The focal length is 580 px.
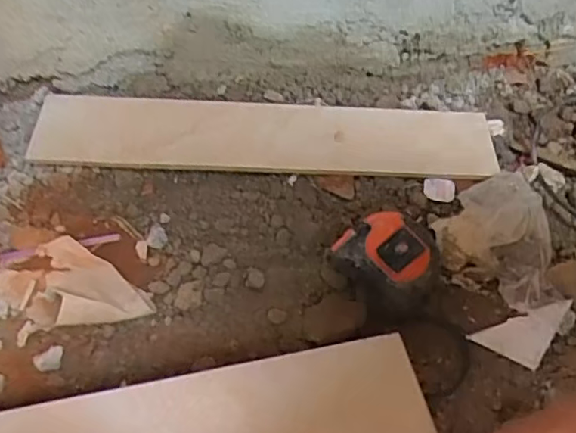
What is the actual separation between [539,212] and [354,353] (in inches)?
11.02

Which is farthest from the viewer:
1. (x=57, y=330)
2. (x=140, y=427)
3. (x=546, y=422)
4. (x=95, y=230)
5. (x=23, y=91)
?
(x=23, y=91)

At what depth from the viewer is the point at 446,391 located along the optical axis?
1.581 feet

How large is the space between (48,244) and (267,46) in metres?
0.338

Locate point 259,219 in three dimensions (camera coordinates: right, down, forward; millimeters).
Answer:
(-29, 3, 589)

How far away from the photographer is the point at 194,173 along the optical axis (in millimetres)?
622

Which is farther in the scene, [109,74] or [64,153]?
[109,74]

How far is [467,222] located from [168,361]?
311mm

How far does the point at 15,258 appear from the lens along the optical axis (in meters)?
0.551

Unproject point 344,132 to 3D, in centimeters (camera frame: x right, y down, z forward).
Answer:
(6.3, -9.5, 65.6)

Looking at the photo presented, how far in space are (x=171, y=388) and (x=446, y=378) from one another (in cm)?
23.0

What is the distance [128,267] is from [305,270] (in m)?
0.167

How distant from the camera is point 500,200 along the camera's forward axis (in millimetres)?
588

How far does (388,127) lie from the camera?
655mm

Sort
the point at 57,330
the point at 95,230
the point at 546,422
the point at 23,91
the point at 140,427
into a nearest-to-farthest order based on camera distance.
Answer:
1. the point at 546,422
2. the point at 140,427
3. the point at 57,330
4. the point at 95,230
5. the point at 23,91

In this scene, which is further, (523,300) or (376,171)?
(376,171)

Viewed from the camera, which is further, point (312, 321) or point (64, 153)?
point (64, 153)

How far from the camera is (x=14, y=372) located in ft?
1.617

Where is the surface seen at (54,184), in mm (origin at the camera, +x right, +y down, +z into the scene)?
(-242, -33, 606)

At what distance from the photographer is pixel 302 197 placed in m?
0.616

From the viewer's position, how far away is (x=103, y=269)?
0.542m

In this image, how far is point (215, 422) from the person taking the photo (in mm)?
385

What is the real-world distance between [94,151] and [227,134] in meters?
0.143
